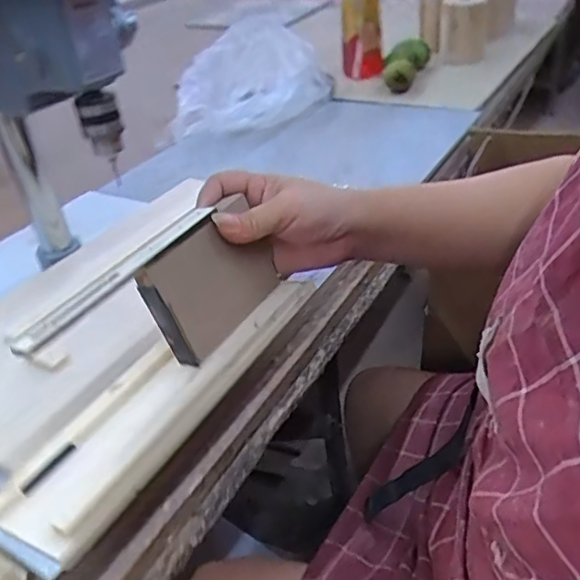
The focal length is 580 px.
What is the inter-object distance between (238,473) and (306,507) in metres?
0.711

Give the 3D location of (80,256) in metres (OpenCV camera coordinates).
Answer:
(-0.205, -0.032, 0.570)

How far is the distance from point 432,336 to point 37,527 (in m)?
0.511

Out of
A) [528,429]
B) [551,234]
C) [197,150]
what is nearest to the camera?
[528,429]

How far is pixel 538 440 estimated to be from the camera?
0.214 meters

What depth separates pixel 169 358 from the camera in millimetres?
389

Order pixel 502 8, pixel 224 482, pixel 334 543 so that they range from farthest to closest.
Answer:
pixel 502 8 > pixel 334 543 > pixel 224 482

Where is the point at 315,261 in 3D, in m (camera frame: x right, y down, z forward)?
(0.018, -0.020, 0.414)

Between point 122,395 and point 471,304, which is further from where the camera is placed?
point 471,304

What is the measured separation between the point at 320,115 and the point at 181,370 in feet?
2.013

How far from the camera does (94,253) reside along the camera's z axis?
57.5 cm

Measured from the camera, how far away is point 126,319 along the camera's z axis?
0.455 meters

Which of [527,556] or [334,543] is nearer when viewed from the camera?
[527,556]

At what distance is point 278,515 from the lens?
41.56 inches

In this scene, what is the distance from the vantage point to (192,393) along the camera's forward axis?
33.7 centimetres

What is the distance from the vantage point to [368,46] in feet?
3.210

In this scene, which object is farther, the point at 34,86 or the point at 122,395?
the point at 34,86

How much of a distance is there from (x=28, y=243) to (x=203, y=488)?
1.280ft

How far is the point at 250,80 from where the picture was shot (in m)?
0.905

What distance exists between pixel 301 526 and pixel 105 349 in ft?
2.480

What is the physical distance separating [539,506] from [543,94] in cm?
245.6

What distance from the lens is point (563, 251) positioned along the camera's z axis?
221 millimetres

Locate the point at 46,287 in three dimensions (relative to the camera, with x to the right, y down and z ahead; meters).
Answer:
(-0.220, -0.002, 0.526)
